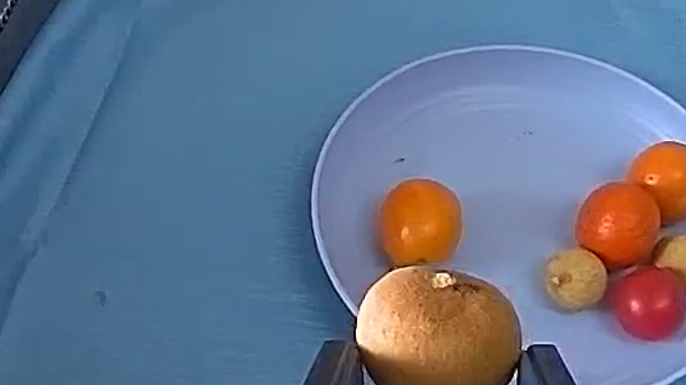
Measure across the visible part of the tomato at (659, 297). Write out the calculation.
Real size ≈ 3.2 cm
Edge pixels: (618, 325), (682, 282)
Apparent size = √((682 − 618)² + (325 − 282)²) = 77 px
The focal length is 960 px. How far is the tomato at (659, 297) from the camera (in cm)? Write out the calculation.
Depth = focal length × real size ÷ apparent size = 960 × 3.2 ÷ 77 = 39.9 cm
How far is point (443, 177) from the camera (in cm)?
44.3
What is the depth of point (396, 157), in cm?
44.5
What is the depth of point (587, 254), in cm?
39.8
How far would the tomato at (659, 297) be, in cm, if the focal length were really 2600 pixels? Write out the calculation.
Depth = focal length × real size ÷ apparent size = 2600 × 3.2 ÷ 77 = 108.1 cm
